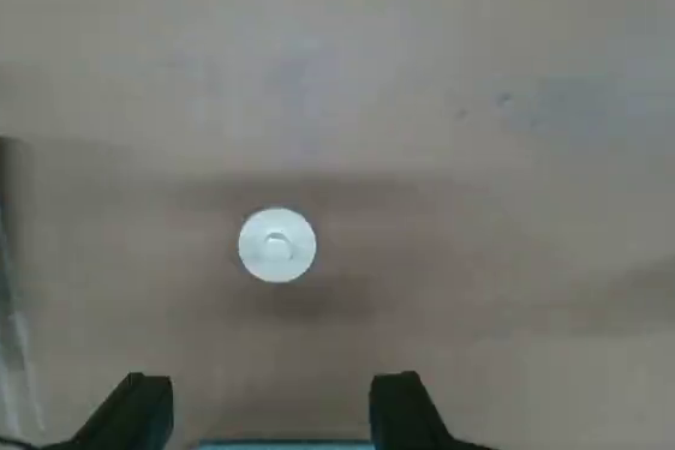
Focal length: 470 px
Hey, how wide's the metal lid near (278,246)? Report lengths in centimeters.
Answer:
It measures about 6.1 cm.
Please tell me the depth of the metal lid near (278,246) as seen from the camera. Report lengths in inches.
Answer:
About 14.2 in from the camera.
